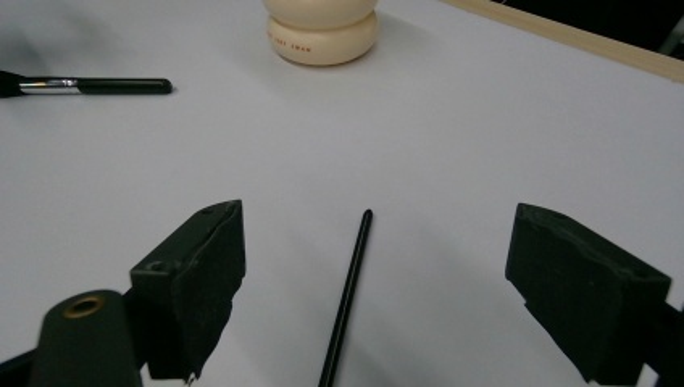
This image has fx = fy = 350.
Checking: how far is the point at <320, 350> from my camera right now? Answer in a sentence. It's roughly 0.15 m from the lens.
Which is closer to where the photo was taken from, the point at <312, 152> or the point at <173, 104>? Answer in a sentence. The nearer one is the point at <312, 152>.
Estimate depth: the point at <610, 112>. Tell me briefly. Close to 0.26 m.
What is the distance between the camera and the point at <457, 29>? Tell me briefly. Around 0.35 m.
Of the two, the point at <270, 231> and the point at <357, 371>, which one is farther back? Tell me briefly. Looks like the point at <270, 231>.
